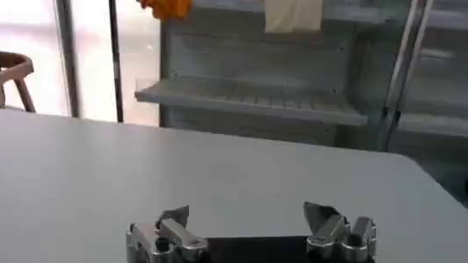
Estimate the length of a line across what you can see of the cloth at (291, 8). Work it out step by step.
Real span ~ 19.1 cm
Edge pixels: (265, 8), (321, 8)
Span in pixels = 321 - 265 = 56 px
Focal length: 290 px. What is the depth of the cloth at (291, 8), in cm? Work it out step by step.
Depth = focal length * real span / span in pixels = 290 * 19.1 / 56 = 98.9 cm
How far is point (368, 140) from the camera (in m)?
1.132
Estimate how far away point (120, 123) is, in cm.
62.0
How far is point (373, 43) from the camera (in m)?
1.279
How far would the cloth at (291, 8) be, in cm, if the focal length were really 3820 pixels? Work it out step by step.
Depth = focal length * real span / span in pixels = 3820 * 19.1 / 56 = 1302.9 cm
